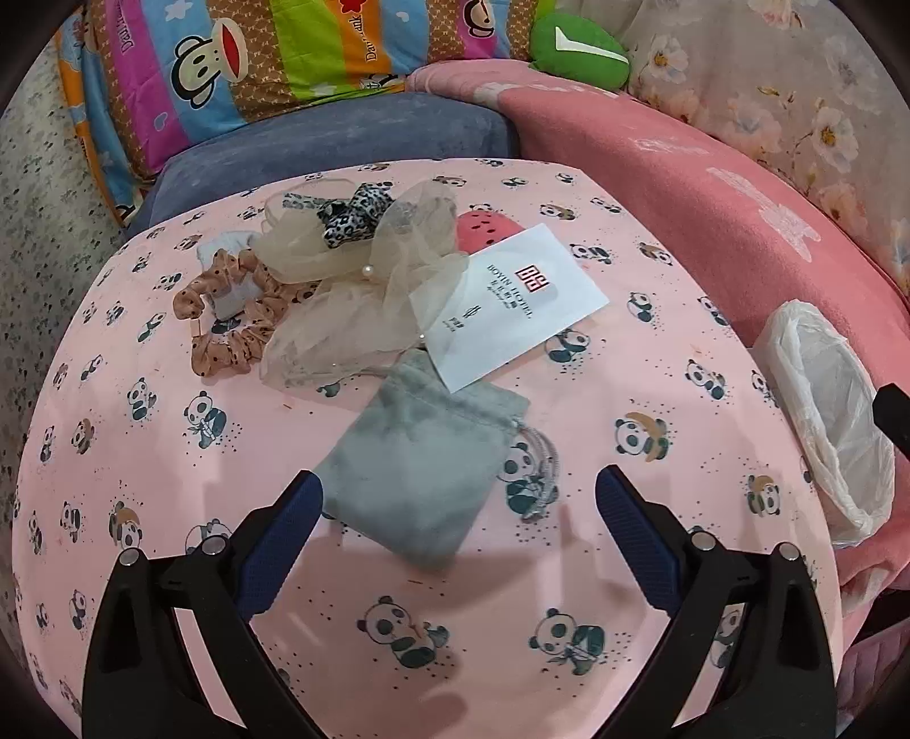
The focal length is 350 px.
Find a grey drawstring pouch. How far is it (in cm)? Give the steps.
Position in the image: (421, 461)
Edges: (356, 418), (490, 492)
Size in the image = √((490 - 356)² + (492 - 418)²) = 153 px
Physical size ≈ 7.4 cm
Depth = focal length · physical size / size in the image = 350 · 7.4 / 153 = 16.9 cm
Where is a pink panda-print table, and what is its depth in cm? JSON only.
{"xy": [654, 364], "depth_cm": 20.0}
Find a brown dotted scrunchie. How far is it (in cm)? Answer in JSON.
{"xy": [228, 319], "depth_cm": 20.7}
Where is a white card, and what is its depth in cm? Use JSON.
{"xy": [512, 307], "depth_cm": 18.4}
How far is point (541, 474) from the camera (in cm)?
15.8
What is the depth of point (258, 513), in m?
0.08
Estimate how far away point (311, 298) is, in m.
0.19
